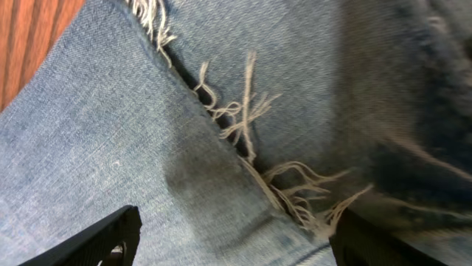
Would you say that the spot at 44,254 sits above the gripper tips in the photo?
No.

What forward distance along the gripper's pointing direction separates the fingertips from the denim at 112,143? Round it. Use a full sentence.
In the gripper's forward direction, the gap from the tips to the denim at 112,143 measures 0.03 m.

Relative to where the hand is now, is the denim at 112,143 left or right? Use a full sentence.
Relative to my fingers, the denim at 112,143 is on my left.

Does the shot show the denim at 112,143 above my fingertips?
Yes.

